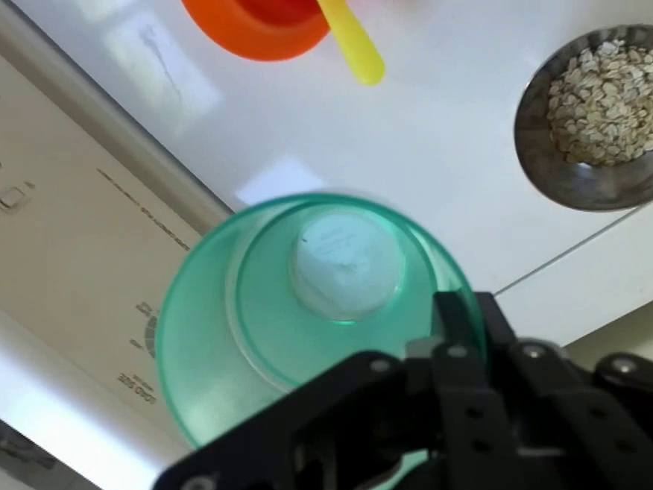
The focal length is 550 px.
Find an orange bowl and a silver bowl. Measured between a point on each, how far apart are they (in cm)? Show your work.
Orange bowl: pixel (265, 30), depth ≈ 40.5 cm
Silver bowl: pixel (584, 187), depth ≈ 39.4 cm
Offset in the image plane ≈ 25.9 cm
Depth offset = 40.5 − 39.4 = 1.1 cm
Distance = √(offset in the image plane² + depth offset²) = √(25.9² + 1.1²) = 25.9 cm
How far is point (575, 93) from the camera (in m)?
0.38
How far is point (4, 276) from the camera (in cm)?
38.5
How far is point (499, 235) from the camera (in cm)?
47.2
